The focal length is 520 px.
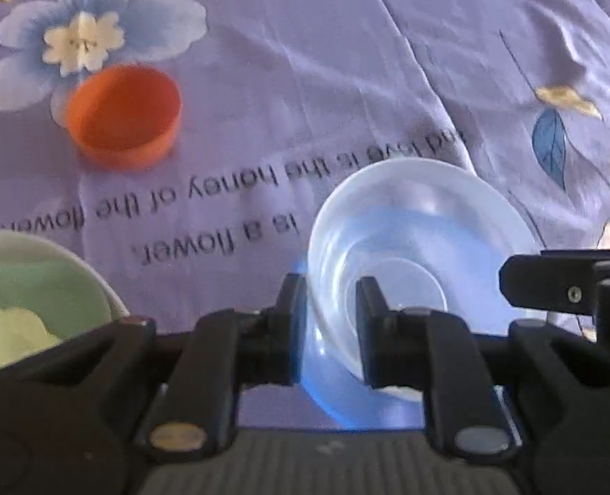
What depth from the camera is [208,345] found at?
0.091 m

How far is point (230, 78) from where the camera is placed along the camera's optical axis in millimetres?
319

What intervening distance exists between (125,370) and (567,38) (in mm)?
422

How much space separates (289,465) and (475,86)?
32.9cm

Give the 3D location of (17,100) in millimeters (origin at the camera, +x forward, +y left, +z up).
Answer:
(299, 195, 91)

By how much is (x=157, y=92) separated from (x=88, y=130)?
0.150 feet

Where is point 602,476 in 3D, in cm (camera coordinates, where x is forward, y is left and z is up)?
(5.2, -3.5, -3.0)

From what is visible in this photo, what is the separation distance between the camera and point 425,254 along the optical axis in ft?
0.644

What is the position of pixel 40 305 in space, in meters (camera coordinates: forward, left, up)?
(0.232, 0.131, -0.033)

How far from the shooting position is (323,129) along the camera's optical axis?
306 millimetres

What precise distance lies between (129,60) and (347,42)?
0.154 m

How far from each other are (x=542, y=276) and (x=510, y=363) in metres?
0.081

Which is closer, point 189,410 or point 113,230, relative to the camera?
point 189,410

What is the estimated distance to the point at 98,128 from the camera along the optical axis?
0.901 feet

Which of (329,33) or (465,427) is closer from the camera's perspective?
(465,427)

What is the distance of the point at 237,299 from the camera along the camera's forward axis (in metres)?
0.256

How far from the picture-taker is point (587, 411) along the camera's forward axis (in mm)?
64

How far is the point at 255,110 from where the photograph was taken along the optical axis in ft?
1.013

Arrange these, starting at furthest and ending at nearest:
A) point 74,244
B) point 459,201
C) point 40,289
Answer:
point 74,244, point 40,289, point 459,201

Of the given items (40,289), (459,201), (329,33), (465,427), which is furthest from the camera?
(329,33)

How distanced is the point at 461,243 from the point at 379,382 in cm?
10.4

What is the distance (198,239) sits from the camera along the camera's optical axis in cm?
26.8

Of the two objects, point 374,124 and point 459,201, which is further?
point 374,124
